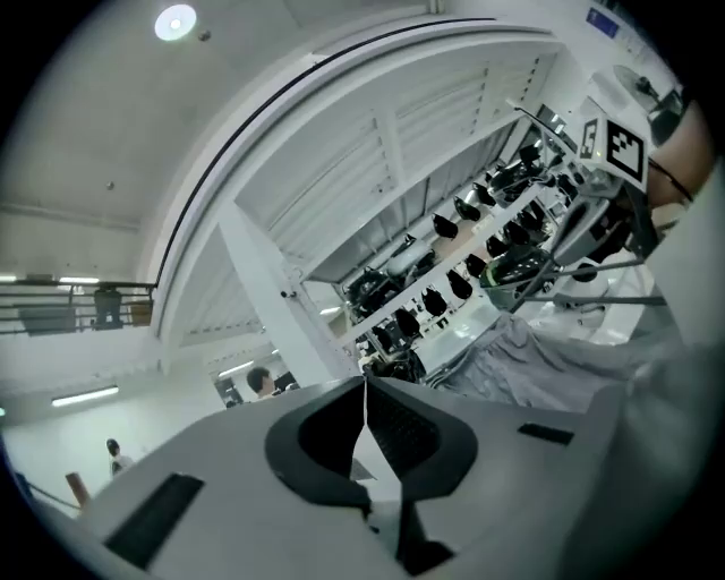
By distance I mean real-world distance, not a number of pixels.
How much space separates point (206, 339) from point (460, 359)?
138.72 inches

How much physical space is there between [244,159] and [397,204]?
1249 mm

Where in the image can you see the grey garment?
(545, 364)

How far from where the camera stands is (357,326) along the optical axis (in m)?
0.842

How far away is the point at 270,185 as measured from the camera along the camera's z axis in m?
1.116

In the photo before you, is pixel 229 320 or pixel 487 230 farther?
pixel 229 320

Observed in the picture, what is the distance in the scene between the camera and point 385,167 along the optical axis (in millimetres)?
2041

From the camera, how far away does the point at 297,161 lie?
1126 millimetres

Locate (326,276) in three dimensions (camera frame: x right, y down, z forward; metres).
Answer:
(-0.252, -0.103, 1.196)

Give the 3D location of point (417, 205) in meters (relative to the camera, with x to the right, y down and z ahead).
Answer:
(0.403, -0.630, 1.141)

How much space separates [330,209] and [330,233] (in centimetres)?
53.3

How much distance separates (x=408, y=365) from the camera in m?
0.770

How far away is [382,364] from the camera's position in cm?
78.0

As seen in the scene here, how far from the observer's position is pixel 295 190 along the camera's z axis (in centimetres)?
158.7

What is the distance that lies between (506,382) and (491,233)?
69.8 centimetres

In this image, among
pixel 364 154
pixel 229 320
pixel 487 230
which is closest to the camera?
pixel 487 230

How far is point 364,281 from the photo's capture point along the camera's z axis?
0.926 m

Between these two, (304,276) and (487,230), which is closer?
(487,230)
